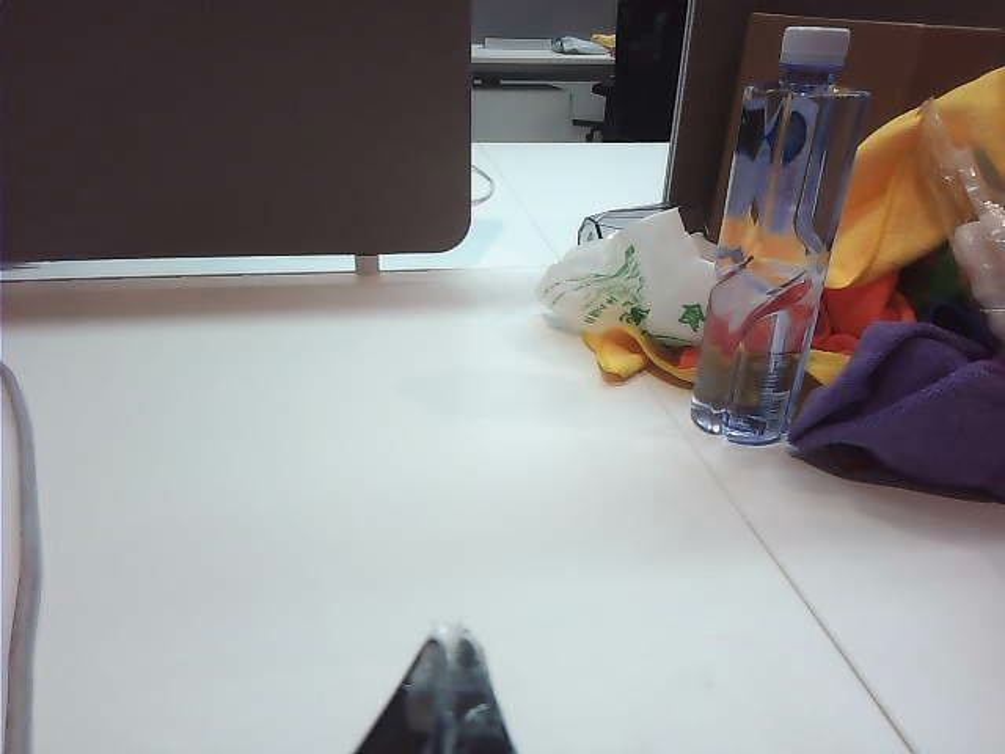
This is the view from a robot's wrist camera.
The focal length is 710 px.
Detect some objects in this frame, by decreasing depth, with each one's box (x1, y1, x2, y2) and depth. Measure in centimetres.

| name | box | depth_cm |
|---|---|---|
| black office chair | [594, 0, 688, 141] | 324.3 |
| black desk divider panel | [0, 0, 471, 264] | 59.0 |
| yellow cloth | [583, 327, 850, 383] | 54.5 |
| brown cardboard box | [708, 13, 1005, 239] | 52.9 |
| white plastic bag | [537, 209, 716, 346] | 50.4 |
| orange cloth | [813, 272, 915, 355] | 50.4 |
| yellow cloth | [826, 68, 1005, 287] | 47.8 |
| clear plastic wrapper | [920, 101, 1005, 342] | 42.7 |
| purple cloth | [788, 322, 1005, 500] | 38.4 |
| clear plastic water bottle | [691, 27, 868, 445] | 37.4 |

